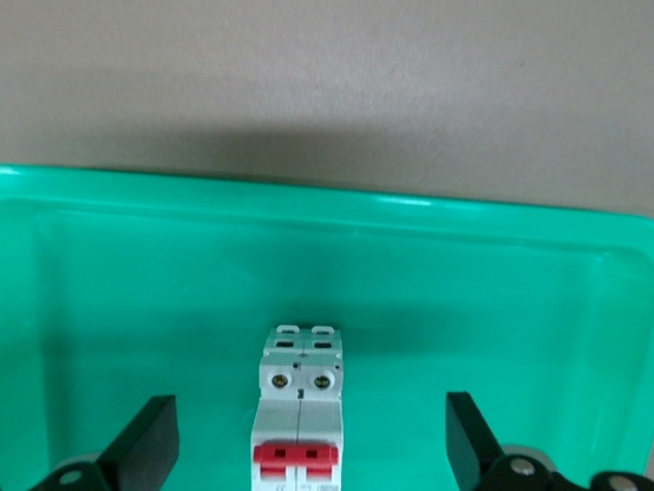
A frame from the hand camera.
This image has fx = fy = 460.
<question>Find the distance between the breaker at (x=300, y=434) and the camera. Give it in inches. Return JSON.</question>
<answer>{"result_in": 7.0}</answer>
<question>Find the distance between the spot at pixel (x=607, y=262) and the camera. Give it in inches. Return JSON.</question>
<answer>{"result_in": 8.7}</answer>
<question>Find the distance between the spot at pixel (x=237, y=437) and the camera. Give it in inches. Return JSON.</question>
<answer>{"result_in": 9.9}</answer>
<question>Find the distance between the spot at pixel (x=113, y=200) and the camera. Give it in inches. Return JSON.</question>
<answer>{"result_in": 7.6}</answer>
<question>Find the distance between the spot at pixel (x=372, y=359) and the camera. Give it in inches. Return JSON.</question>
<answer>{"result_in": 9.5}</answer>
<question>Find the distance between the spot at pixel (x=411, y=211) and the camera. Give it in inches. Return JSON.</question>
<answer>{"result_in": 7.7}</answer>
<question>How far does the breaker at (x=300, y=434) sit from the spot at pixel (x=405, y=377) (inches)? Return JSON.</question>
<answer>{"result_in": 3.3}</answer>
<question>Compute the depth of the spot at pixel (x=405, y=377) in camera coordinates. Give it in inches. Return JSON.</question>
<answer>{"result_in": 9.6}</answer>
